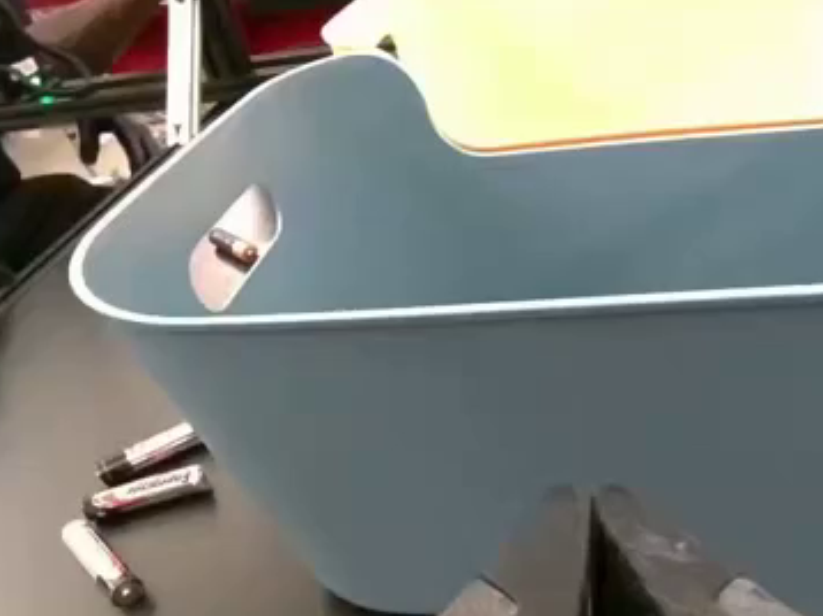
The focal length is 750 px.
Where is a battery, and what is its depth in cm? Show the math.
Pixel: (185, 481)
Edges: (83, 509), (205, 477)
Span in pixels = √((205 − 83)² + (509 − 477)²) = 126 px
True span ≈ 4.4 cm
Distance from the camera = focal length × true span / span in pixels = 750 × 4.4 / 126 = 26.2 cm
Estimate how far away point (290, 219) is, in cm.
26.9
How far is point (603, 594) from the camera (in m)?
0.089
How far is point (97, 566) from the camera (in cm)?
24.8
